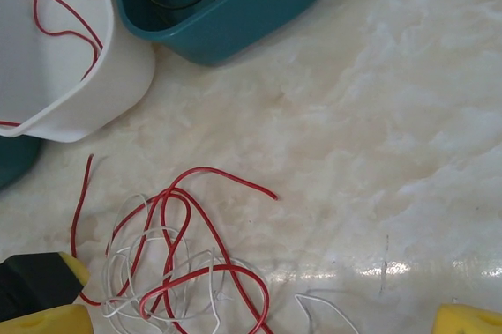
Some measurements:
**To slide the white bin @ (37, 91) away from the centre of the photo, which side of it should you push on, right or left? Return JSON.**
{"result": "right"}

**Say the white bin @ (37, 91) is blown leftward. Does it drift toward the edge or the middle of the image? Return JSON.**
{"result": "the edge"}

